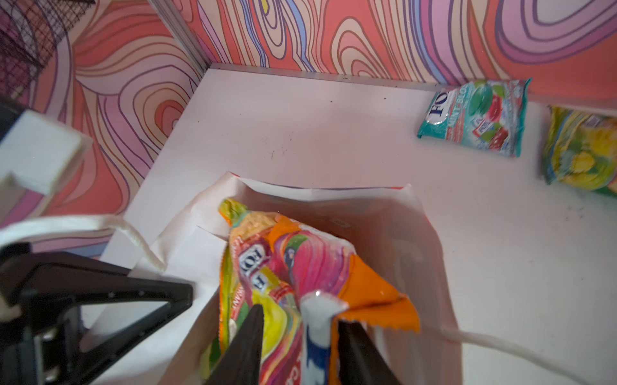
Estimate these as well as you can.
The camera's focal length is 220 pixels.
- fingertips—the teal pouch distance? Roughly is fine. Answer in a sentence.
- Distance is 430 mm.
